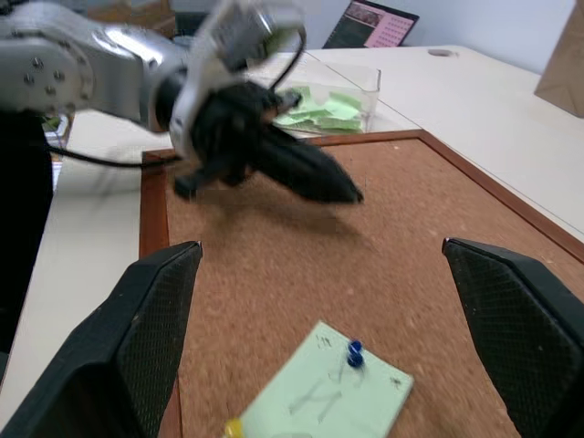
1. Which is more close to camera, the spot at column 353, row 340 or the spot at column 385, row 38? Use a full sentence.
The spot at column 353, row 340 and the spot at column 385, row 38 differ in depth, and the closer of them is the spot at column 353, row 340.
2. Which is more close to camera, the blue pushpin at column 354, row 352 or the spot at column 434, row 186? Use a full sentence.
The blue pushpin at column 354, row 352 and the spot at column 434, row 186 differ in depth, and the closer of them is the blue pushpin at column 354, row 352.
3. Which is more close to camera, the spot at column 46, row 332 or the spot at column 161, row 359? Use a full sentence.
The spot at column 46, row 332 and the spot at column 161, row 359 differ in depth, and the closer of them is the spot at column 161, row 359.
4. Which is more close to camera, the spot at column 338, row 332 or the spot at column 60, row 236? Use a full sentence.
The spot at column 338, row 332 and the spot at column 60, row 236 differ in depth, and the closer of them is the spot at column 338, row 332.
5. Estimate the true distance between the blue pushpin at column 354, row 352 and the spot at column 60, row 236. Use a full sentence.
The spot at column 60, row 236 lies at a distance from the blue pushpin at column 354, row 352 of about 7.9 inches.
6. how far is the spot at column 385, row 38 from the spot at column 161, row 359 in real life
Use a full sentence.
Measured point to point, the spot at column 161, row 359 and the spot at column 385, row 38 are 37.1 inches apart.
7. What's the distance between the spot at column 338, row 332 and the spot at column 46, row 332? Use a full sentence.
In the real scene, the spot at column 338, row 332 and the spot at column 46, row 332 are separated by 5.8 inches, point to point.
